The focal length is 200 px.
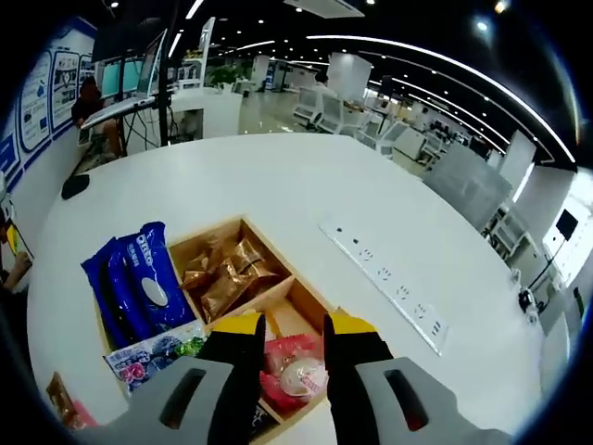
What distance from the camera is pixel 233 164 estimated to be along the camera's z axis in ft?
1.373

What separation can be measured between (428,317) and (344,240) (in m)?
0.187

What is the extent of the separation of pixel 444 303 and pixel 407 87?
5956 millimetres

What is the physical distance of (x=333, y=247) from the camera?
28.8cm

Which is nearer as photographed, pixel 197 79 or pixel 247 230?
pixel 247 230

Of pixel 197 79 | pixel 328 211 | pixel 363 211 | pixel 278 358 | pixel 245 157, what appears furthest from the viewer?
pixel 197 79

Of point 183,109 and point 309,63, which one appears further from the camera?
point 309,63

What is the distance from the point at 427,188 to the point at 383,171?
22.3 centimetres

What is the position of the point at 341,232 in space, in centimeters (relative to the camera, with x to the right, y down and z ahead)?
(7.7, 1.2, 31.8)

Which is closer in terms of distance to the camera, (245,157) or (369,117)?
(245,157)

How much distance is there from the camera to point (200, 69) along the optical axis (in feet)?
6.900

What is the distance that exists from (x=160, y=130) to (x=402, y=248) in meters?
0.909

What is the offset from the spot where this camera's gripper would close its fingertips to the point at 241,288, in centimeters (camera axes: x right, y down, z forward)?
(-5.8, 0.1, 3.4)

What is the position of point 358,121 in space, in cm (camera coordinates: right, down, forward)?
(102.5, -167.9, 274.1)

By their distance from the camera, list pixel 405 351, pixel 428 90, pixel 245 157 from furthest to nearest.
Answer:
pixel 428 90, pixel 245 157, pixel 405 351

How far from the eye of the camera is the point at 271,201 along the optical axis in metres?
0.340

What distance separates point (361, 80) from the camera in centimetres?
394.0

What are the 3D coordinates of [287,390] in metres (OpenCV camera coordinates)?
(-0.005, 0.115, 0.100)

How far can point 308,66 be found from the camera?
4.094 m

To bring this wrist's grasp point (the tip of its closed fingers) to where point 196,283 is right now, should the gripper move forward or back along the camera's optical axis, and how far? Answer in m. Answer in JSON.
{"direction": "forward", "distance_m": 0.025}

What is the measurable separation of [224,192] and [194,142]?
0.295 meters

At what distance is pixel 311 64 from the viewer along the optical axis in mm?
4056

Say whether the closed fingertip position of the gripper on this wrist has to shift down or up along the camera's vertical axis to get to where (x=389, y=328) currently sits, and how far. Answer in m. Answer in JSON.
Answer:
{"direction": "down", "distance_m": 0.075}

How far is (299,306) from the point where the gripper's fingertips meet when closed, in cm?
7.0

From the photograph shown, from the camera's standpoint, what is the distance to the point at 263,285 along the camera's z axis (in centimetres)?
18.8

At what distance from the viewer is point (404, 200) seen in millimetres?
476

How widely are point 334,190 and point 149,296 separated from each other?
38.8 cm
